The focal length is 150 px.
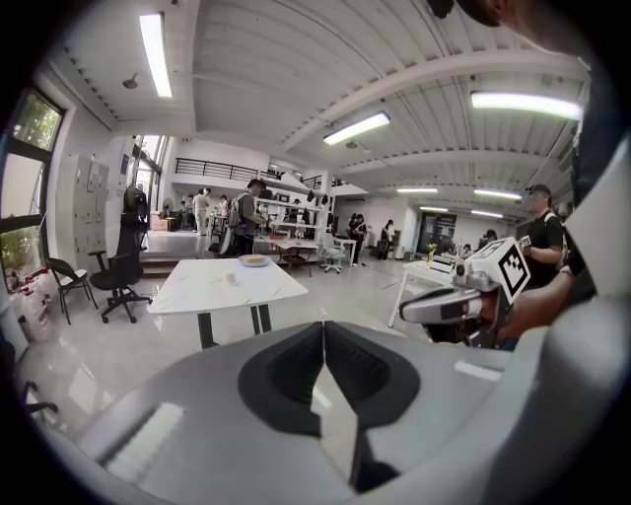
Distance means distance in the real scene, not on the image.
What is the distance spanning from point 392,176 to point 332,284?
3.817 metres

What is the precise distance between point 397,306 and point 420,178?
408.5 centimetres

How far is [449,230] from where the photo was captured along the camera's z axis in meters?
4.743

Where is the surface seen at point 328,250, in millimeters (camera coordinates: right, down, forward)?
(256, -12, 3514)

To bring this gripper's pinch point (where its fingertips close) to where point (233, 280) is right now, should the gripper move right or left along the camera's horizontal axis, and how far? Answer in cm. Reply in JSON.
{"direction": "left", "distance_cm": 43.8}

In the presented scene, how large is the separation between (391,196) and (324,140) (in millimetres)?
4213

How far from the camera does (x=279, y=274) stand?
0.932 meters

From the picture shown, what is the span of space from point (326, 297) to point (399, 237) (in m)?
4.473

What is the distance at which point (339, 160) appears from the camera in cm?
367.6

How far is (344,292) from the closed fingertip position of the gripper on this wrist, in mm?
2545

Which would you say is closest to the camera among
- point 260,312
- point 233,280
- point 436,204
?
point 233,280

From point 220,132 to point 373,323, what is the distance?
169.51 inches

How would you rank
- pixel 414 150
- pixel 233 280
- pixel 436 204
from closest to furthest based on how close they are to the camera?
pixel 233 280 → pixel 414 150 → pixel 436 204

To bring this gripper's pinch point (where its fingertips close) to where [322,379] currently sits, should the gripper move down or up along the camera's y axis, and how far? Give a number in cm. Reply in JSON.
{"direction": "down", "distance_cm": 96.4}

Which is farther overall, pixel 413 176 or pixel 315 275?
pixel 413 176

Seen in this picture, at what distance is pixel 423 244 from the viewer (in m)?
5.450

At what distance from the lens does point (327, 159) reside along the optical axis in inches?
146.68

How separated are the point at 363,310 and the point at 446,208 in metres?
5.707

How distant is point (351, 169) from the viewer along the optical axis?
3913 millimetres

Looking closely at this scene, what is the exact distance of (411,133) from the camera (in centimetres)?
189.9

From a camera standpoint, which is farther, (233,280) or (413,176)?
(413,176)

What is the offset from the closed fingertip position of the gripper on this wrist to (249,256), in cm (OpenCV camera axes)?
(-52.4, -0.5, 95.3)

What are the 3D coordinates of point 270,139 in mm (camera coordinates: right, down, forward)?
(-1076, -2522, 2816)

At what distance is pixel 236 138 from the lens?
8.064 feet

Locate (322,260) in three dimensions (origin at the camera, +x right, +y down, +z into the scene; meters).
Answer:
(0.135, 0.291, 4.124)

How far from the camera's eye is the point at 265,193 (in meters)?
2.775

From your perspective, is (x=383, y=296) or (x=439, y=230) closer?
(x=383, y=296)
